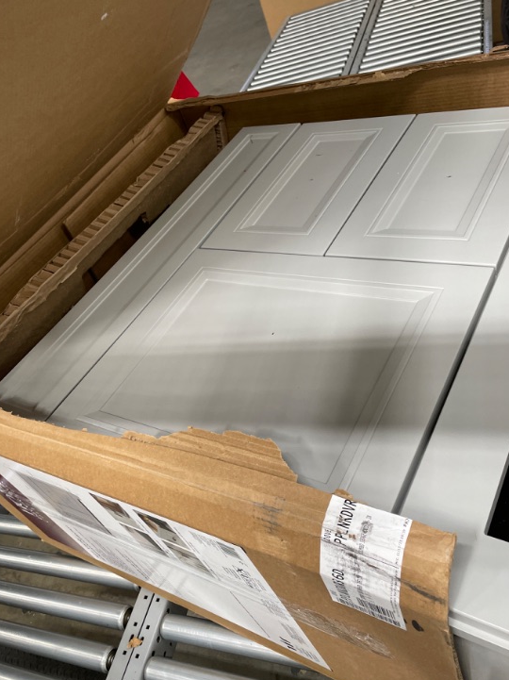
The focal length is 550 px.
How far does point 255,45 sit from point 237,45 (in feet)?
0.60

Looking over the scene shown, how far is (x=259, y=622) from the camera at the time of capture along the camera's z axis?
0.77m

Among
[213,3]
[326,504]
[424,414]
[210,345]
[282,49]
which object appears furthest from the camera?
[213,3]

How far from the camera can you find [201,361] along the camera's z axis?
2.65 feet

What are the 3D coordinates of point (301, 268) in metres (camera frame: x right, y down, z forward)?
(0.07, -0.11, 0.88)

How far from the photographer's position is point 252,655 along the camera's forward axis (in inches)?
37.2

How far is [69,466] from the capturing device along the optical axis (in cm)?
58

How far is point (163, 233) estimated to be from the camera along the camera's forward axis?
1120 mm

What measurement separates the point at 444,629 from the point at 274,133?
41.7 inches

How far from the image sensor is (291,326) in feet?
2.60

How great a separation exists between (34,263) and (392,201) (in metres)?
0.68

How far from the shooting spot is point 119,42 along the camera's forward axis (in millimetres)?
910

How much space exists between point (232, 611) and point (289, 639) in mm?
105

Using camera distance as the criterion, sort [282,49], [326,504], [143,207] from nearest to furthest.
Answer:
1. [326,504]
2. [143,207]
3. [282,49]

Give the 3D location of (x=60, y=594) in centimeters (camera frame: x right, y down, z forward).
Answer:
(-41, 54, 116)

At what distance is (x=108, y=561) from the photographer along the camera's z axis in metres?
1.01

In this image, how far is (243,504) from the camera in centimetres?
48

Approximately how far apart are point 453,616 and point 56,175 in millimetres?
917

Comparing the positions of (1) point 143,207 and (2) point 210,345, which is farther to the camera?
(1) point 143,207

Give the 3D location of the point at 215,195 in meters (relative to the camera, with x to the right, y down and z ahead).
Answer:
(-0.08, -0.30, 1.15)

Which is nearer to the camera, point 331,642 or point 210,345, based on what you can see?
point 331,642

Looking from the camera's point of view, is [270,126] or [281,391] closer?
[281,391]

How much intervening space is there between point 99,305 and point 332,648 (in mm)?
677
